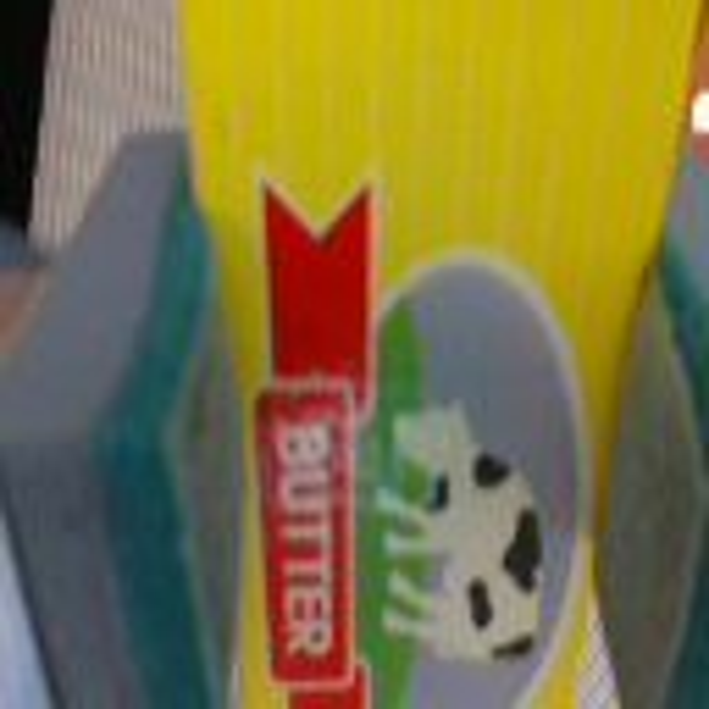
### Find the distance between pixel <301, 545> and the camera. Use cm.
about 8 cm

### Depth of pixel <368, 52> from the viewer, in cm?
about 6 cm

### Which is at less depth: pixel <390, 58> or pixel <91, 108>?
pixel <390, 58>

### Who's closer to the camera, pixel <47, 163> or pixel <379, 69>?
pixel <379, 69>

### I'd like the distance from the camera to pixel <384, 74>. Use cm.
about 6 cm

